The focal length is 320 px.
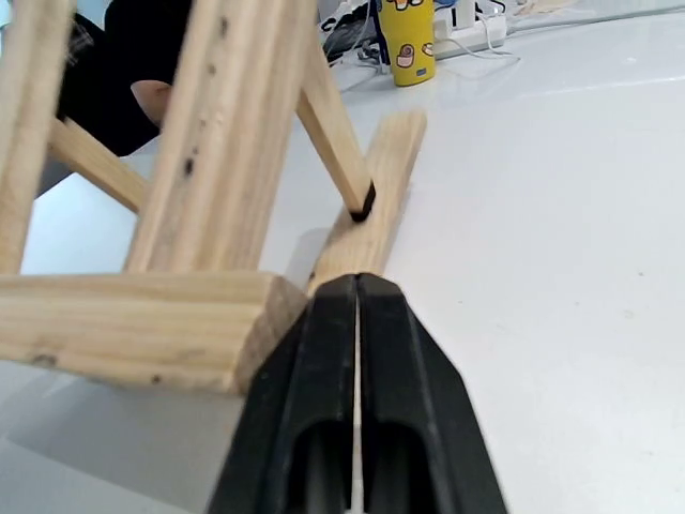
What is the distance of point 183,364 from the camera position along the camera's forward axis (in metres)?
0.073

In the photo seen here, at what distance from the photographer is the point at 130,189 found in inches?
9.21

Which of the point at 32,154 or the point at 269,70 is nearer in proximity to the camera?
the point at 269,70

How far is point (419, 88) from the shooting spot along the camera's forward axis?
1.668 feet

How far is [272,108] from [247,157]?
0.073ft

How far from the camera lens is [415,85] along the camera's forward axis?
0.520 m

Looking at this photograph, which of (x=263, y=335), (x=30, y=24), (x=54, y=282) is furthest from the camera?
(x=30, y=24)

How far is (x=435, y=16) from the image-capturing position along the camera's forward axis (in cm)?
47.6

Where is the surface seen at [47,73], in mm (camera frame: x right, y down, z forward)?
(-158, -106, 168)

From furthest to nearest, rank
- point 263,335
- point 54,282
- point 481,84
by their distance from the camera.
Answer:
point 481,84, point 54,282, point 263,335

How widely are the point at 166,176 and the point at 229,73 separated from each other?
4.5 centimetres

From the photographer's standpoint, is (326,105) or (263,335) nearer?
(263,335)

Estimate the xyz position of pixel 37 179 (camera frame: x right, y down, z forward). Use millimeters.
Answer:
(-162, -49, 169)

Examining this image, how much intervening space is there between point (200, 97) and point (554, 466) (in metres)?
0.207

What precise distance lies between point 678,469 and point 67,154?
343 mm

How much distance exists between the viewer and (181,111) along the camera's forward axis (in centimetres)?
12.7

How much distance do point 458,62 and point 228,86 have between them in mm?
549

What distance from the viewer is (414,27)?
0.471 meters

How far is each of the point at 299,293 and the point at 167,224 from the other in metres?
0.066

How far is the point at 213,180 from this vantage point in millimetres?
119

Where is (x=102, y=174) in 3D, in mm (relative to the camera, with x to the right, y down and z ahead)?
(-164, -67, 218)

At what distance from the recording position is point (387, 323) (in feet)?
0.229
